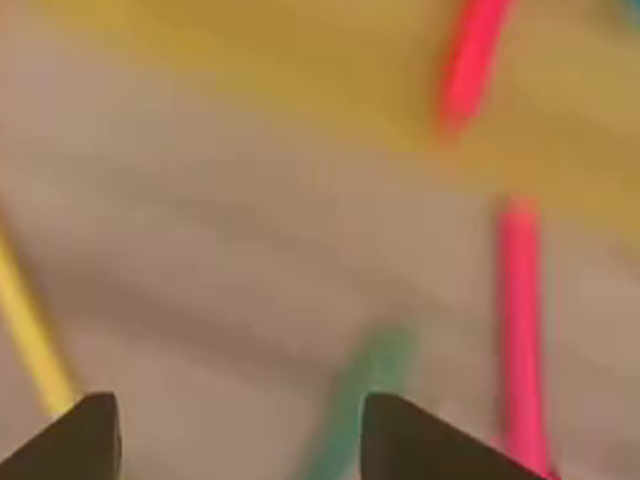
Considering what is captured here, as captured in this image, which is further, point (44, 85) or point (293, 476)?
point (293, 476)

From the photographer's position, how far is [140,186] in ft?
0.784

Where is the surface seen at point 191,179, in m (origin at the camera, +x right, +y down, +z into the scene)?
(-0.038, -0.018, 0.240)

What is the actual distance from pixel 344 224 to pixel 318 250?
0.034 feet

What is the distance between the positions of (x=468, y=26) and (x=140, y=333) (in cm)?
12.6

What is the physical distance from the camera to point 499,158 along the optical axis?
0.797 feet

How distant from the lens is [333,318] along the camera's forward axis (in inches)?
9.83

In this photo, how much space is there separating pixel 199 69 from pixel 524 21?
0.289 ft

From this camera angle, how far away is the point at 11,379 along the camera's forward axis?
0.247 meters

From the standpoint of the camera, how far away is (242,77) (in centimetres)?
23.4

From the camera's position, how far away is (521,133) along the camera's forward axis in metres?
0.242

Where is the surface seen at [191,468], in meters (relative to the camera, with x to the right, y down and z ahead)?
(-0.041, 0.073, 0.257)

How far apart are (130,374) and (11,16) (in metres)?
0.113

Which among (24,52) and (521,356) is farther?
(521,356)

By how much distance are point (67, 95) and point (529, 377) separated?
0.158 meters

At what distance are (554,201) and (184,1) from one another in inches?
4.63

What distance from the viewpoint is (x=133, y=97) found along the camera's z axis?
23.4 centimetres

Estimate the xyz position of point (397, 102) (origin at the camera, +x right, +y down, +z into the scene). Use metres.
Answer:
(0.020, -0.038, 0.238)

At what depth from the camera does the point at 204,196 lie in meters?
0.241

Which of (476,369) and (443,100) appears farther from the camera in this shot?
(476,369)

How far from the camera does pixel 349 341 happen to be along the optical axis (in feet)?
0.824
